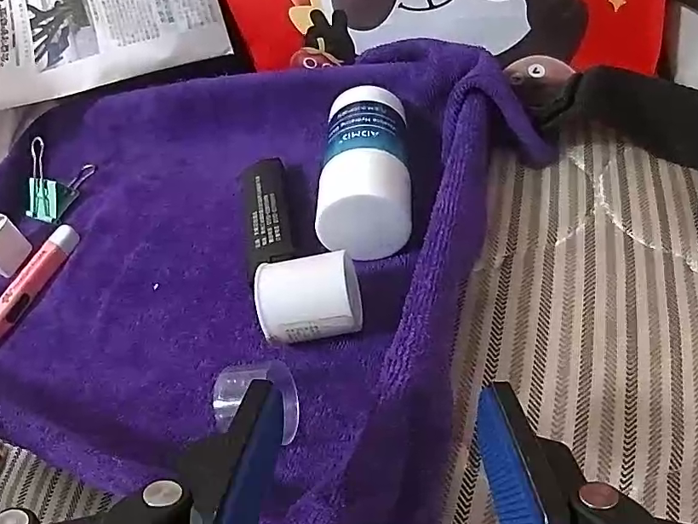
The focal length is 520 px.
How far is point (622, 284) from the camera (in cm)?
17.5
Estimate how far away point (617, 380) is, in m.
0.153
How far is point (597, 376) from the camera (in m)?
0.156
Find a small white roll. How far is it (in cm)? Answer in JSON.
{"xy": [306, 298], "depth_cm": 16.6}
